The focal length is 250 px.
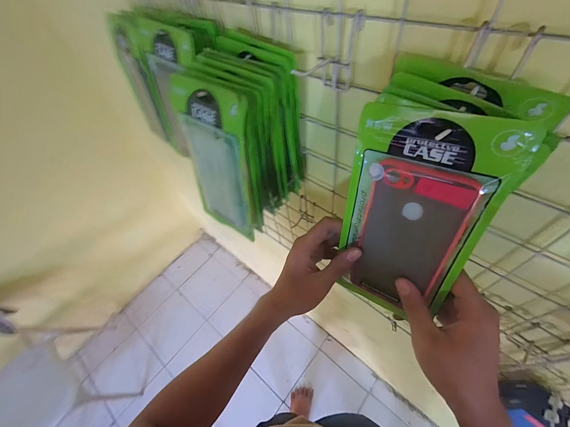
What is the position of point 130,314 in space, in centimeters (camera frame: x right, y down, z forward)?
(-89.8, 58.7, 144.2)

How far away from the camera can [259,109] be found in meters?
0.251

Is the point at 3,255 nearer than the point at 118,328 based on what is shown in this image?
Yes

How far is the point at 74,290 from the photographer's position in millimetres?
1156

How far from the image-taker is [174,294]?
59.96 inches

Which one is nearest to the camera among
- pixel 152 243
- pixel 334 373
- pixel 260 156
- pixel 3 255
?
pixel 260 156

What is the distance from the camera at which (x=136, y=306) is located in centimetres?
146.5

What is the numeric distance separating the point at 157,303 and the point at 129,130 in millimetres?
1004

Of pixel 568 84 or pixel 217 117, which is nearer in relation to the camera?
pixel 568 84

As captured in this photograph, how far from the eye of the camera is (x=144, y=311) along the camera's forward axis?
1.455m

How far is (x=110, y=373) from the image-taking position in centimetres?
130.6

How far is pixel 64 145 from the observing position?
72.1cm

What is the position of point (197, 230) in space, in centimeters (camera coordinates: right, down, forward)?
(-61.0, 11.6, 172.2)

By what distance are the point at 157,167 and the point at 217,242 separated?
616 millimetres

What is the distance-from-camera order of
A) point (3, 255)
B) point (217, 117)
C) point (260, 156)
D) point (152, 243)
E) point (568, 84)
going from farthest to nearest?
point (152, 243) > point (3, 255) > point (260, 156) > point (217, 117) > point (568, 84)

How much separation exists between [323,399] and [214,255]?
1008 millimetres

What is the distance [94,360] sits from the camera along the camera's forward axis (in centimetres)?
129.6

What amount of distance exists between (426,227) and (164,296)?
5.348 ft

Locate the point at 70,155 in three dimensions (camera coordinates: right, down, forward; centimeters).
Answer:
(-66.7, -18.0, 77.0)

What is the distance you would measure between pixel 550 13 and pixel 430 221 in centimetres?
14.4

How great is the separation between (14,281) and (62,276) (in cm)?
19.0

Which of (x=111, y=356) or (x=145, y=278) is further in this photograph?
(x=145, y=278)

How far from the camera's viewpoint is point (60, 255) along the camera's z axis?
98.9 centimetres
